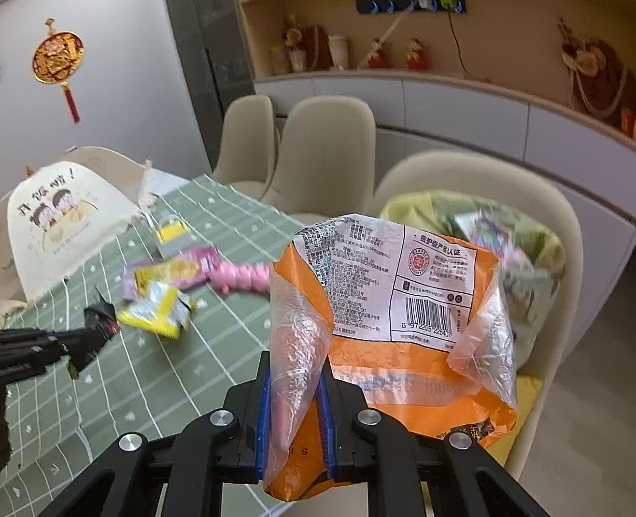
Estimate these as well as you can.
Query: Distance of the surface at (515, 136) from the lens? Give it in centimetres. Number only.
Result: 66.9
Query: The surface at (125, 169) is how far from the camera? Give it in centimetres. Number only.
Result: 81.8
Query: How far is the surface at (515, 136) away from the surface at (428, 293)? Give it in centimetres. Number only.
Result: 82.8
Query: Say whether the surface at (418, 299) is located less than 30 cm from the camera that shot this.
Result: yes
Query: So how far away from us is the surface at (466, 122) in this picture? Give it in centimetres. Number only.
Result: 76.6
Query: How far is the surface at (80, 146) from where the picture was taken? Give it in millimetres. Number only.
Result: 1428
